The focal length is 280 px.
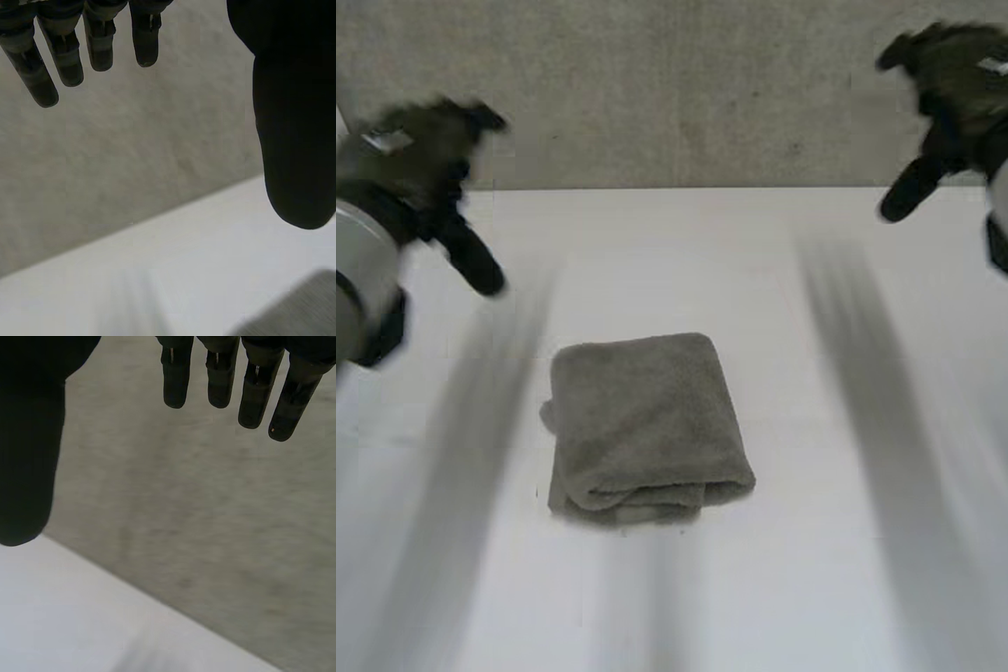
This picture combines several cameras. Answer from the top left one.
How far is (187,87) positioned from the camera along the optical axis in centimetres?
70.1

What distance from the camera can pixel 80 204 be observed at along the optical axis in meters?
0.681

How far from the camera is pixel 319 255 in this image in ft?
1.456

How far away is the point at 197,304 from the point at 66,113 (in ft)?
1.606

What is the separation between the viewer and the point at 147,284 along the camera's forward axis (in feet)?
1.559

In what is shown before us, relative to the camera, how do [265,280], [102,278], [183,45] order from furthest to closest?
[183,45], [102,278], [265,280]

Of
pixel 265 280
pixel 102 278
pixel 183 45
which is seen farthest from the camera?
pixel 183 45

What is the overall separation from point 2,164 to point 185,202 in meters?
0.465

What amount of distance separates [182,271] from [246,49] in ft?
1.881

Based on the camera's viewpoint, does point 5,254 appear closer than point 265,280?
No

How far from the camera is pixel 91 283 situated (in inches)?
20.71

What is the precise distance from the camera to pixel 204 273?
46.5 cm

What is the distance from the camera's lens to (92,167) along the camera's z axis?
0.673 m

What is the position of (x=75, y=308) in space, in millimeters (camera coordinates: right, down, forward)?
(-162, 246, 469)

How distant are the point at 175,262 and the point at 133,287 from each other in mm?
90

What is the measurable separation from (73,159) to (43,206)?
0.136m

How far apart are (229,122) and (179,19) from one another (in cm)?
28.6

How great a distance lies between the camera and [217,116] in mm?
738

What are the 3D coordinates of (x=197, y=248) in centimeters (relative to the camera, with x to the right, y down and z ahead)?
(5.8, 15.8, 54.2)

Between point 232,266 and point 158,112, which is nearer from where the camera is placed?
point 232,266

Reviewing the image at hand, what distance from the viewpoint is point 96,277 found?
0.539m

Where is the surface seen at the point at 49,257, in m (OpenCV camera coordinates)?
(-0.299, 0.227, 0.680)

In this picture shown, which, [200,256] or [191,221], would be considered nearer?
[200,256]
